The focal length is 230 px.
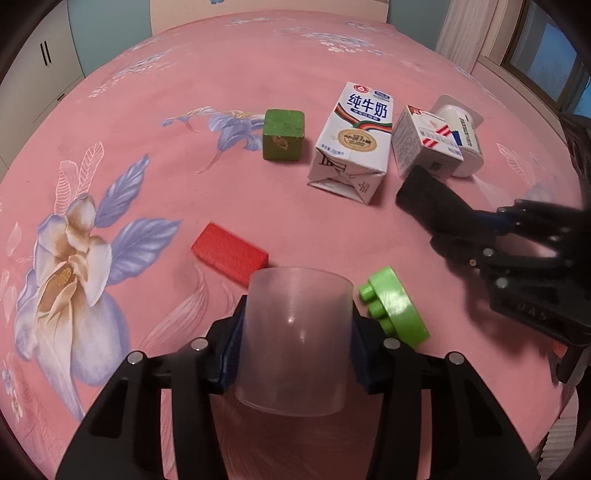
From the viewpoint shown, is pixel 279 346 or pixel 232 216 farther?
pixel 232 216

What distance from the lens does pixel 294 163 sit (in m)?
0.17

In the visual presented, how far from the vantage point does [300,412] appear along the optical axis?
0.07m

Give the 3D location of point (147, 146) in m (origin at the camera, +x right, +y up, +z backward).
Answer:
(-0.145, 0.096, -0.168)

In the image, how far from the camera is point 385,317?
0.340ft

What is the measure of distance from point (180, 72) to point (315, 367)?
0.46m

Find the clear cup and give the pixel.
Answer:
[294,342]

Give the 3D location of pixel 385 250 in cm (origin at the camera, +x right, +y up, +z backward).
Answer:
(5.7, -0.3, -13.9)

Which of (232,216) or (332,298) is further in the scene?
(232,216)

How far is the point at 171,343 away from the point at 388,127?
0.20m

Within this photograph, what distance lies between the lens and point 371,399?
0.10 meters

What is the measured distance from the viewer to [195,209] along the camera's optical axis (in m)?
0.14

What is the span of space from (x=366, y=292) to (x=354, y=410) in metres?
0.06

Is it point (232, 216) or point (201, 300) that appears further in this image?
point (232, 216)

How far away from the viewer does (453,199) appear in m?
0.13

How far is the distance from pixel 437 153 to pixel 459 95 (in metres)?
0.39

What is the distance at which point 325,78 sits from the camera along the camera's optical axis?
25.9 centimetres

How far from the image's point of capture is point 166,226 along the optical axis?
0.434 ft
